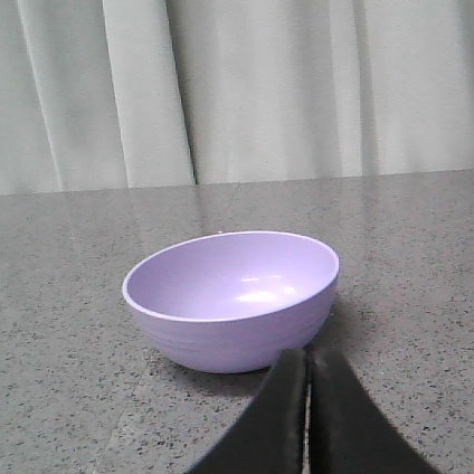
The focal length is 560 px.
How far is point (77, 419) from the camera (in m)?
0.309
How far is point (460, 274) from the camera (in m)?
0.452
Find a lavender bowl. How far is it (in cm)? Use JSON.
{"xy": [224, 301], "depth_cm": 39.0}
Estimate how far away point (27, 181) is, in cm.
78.7
